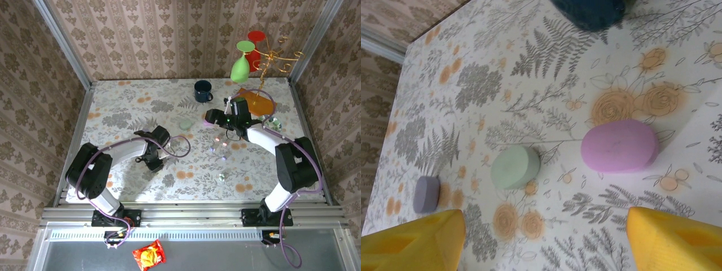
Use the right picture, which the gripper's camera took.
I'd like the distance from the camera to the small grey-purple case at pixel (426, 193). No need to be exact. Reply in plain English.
Roughly 34 centimeters from the viewpoint.
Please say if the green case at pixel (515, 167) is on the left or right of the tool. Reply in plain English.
Left!
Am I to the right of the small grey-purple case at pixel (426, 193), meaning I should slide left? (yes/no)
Yes.
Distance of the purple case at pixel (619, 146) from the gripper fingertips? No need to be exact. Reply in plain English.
Estimated at 10 centimeters.
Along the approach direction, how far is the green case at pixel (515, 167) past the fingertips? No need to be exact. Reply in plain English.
13 centimeters from the fingertips.
